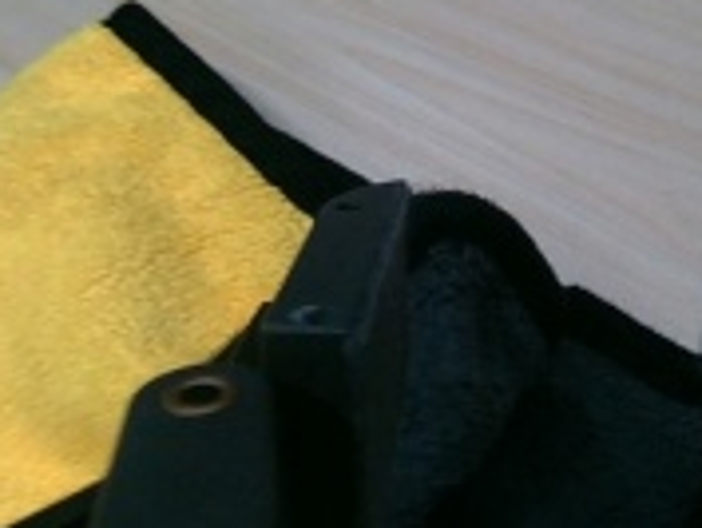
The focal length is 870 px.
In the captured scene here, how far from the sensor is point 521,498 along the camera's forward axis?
0.159 meters

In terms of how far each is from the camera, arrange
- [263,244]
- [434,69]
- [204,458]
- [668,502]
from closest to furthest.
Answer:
[204,458] < [668,502] < [263,244] < [434,69]

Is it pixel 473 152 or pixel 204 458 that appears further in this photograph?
pixel 473 152

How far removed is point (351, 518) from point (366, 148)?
141mm

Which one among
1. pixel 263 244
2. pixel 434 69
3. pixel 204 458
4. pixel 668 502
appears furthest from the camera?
pixel 434 69

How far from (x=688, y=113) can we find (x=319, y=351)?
0.159m

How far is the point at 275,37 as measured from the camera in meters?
0.237

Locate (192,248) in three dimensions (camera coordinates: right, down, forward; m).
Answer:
(-0.035, -0.004, 0.202)

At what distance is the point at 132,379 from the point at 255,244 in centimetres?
3.8

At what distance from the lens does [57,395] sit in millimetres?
184

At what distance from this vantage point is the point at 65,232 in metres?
0.207

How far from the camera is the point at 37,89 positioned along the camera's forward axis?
0.778ft

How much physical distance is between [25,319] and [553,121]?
0.126 metres

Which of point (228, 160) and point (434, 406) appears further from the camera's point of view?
point (228, 160)

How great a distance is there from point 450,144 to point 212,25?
8.1 centimetres

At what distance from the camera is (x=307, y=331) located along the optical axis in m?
0.074

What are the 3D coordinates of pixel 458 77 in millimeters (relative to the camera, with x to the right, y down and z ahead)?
(28, -48, 218)

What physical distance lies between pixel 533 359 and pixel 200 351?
0.226ft

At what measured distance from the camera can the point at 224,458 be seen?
0.217 ft

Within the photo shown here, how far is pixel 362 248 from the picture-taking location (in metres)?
0.088

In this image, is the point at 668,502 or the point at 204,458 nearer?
the point at 204,458

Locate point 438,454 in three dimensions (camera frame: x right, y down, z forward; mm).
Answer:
(16, 35, 161)

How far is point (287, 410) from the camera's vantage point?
0.076m
